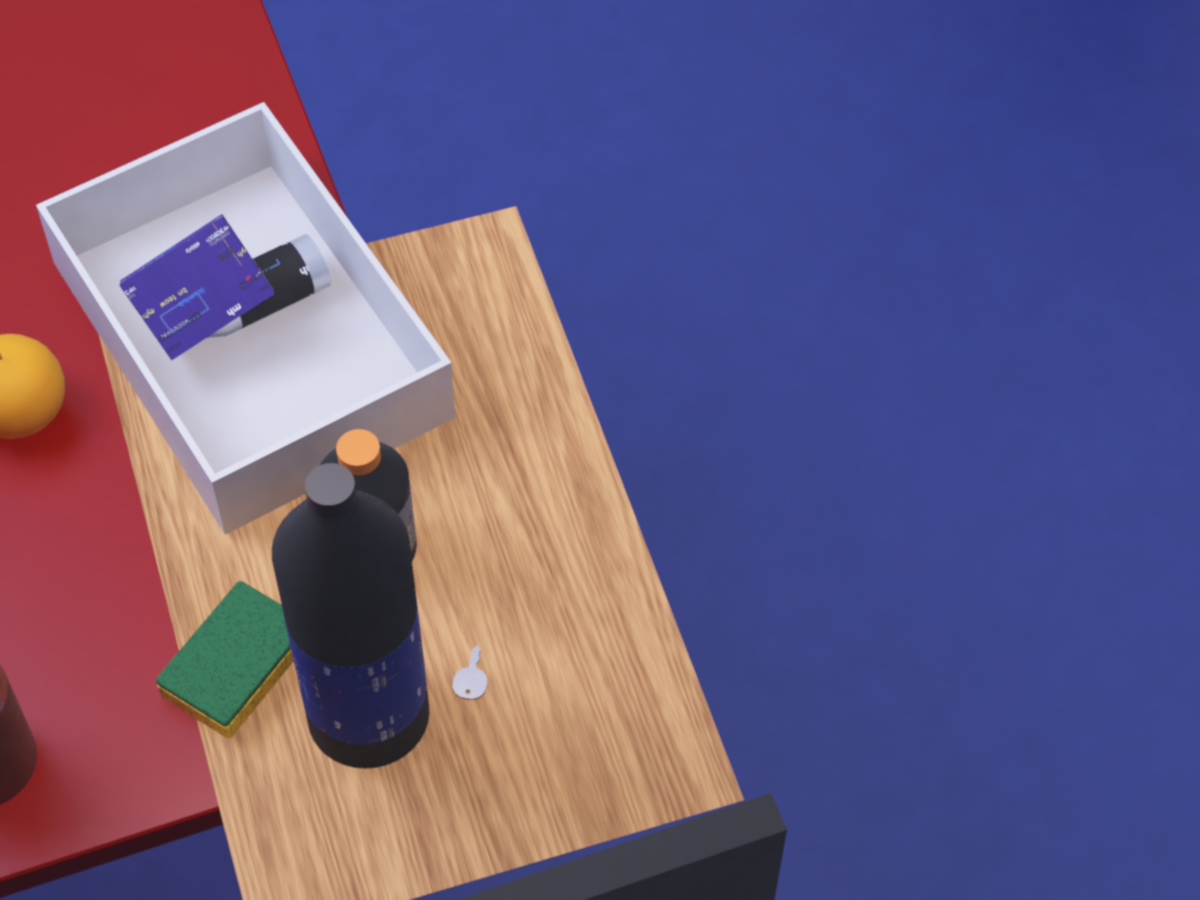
The camera depth at the box at x=196, y=287 is 1.80 m.
Of the key at x=470, y=679 and the point at x=943, y=807, the one farther from the camera is the point at x=943, y=807.
Along the camera's viewing axis, the bottle at x=352, y=621 is 1.50 m out.
As the crow flies, the sponge at x=229, y=661 to the bottle at x=352, y=621 is 0.23 m.
